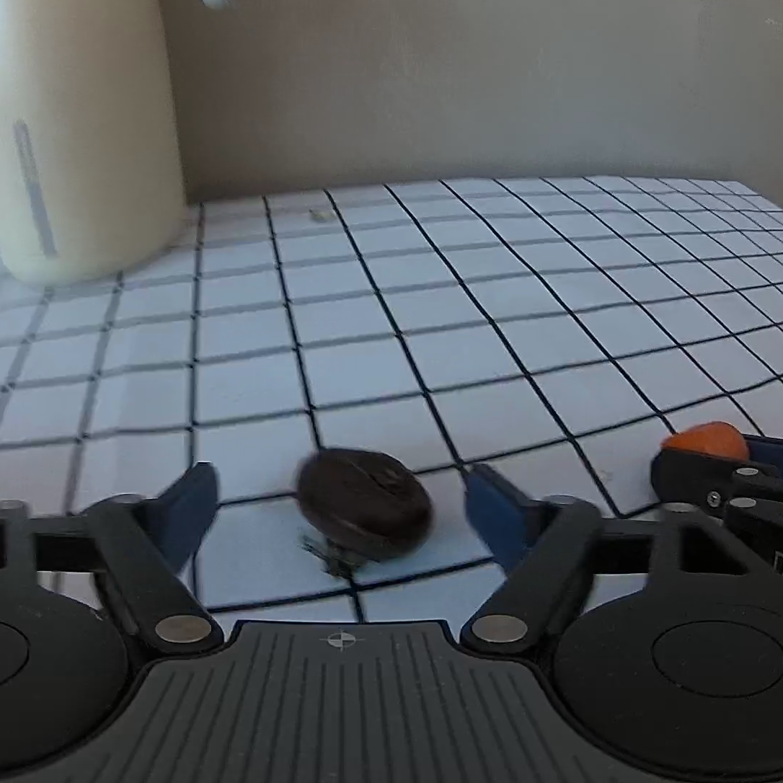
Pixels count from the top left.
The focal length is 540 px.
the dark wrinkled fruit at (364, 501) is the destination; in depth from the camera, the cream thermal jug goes closer
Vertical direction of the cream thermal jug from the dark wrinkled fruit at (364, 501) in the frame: up
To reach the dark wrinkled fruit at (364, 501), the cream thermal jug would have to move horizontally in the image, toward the right.
